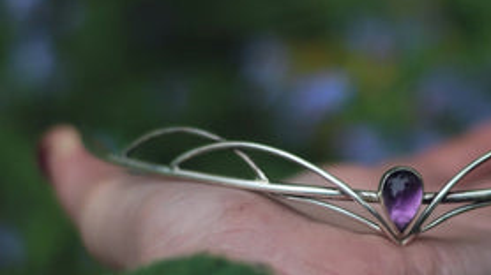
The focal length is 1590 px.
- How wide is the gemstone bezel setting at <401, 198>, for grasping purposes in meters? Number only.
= 0.011
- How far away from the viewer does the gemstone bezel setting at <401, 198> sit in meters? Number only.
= 0.403
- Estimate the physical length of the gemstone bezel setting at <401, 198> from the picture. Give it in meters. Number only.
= 0.017
